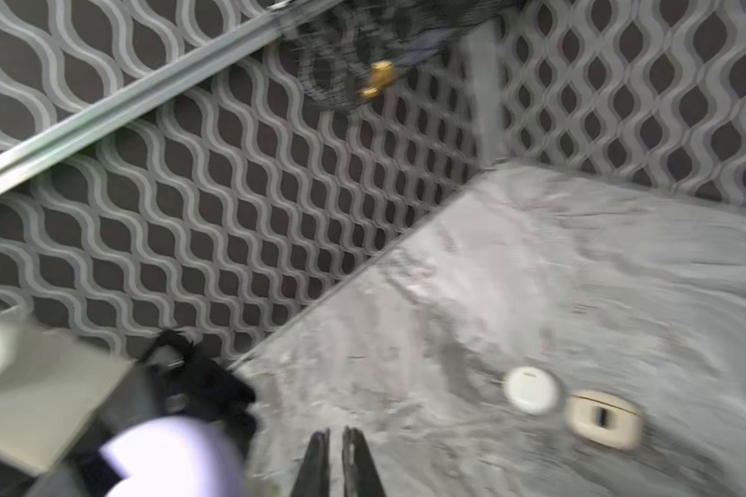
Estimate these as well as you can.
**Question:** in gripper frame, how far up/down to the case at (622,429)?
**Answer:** down by 0.194 meters

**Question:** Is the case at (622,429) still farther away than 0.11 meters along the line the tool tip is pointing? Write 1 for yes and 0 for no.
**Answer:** 1

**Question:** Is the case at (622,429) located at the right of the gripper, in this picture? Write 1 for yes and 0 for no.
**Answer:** 1

